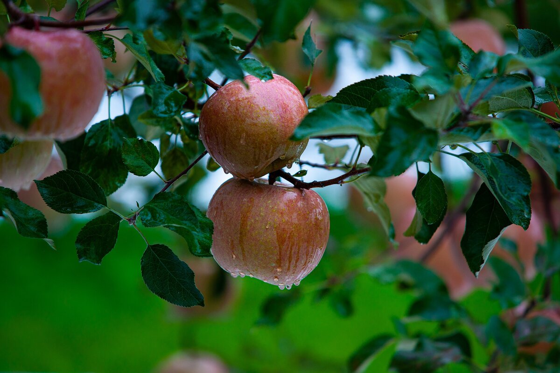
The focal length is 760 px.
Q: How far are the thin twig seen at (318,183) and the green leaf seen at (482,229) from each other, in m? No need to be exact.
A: Looks like 0.11 m.
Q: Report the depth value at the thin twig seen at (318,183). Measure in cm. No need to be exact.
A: The depth is 50 cm.
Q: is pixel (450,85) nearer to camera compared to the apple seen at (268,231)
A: Yes
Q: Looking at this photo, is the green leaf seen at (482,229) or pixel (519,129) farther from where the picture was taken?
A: The farther one is the green leaf seen at (482,229).
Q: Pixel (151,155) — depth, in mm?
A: Looks like 497 mm.
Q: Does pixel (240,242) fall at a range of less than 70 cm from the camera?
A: Yes
